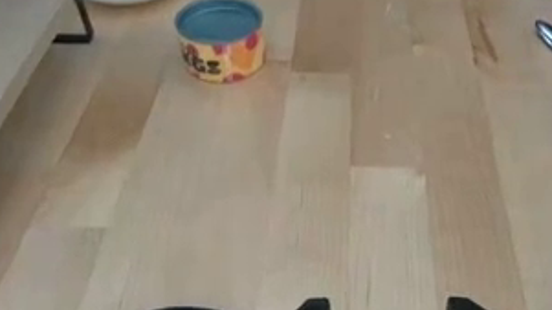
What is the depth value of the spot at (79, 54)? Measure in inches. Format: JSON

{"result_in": 19.3}

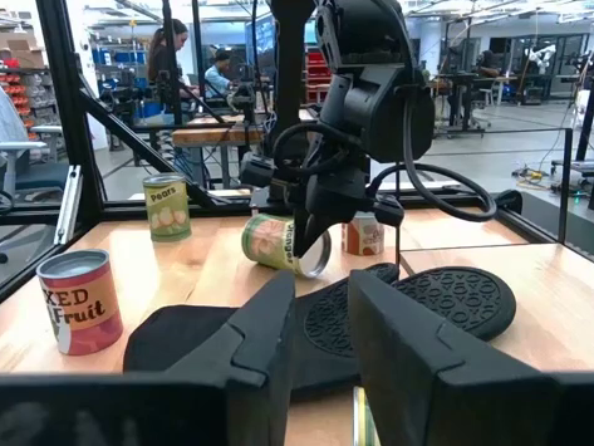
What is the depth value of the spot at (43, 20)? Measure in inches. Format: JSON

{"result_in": 25.0}

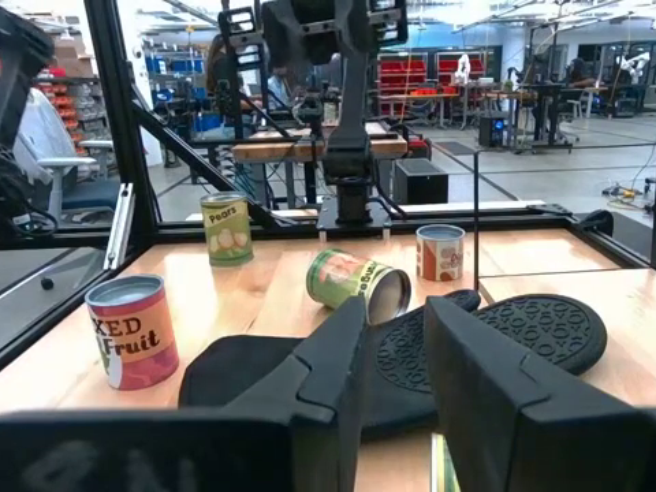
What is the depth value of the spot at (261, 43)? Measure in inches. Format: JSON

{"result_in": 18.0}

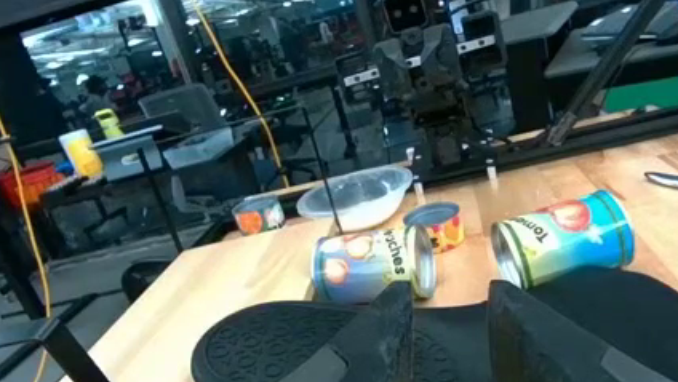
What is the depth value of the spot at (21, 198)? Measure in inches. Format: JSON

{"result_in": 85.8}

